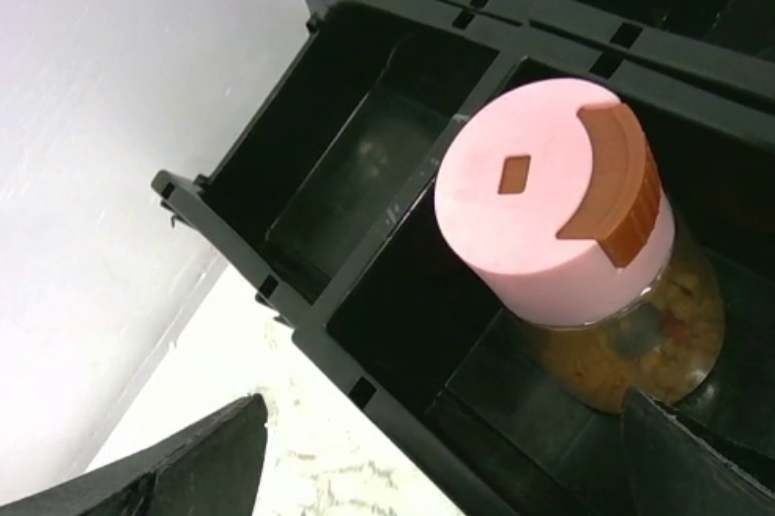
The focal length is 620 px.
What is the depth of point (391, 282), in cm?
19.7
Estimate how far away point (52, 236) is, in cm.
29.1
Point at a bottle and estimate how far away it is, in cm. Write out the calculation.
Position in the image: (552, 203)
Endpoints: (497, 294), (670, 208)
Apparent size = sqrt((670 - 497)^2 + (294 - 208)^2) = 193 px
True size: about 4.3 cm
Depth = focal length * true size / apparent size = 620 * 4.3 / 193 = 13.8 cm
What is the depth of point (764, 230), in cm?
17.6
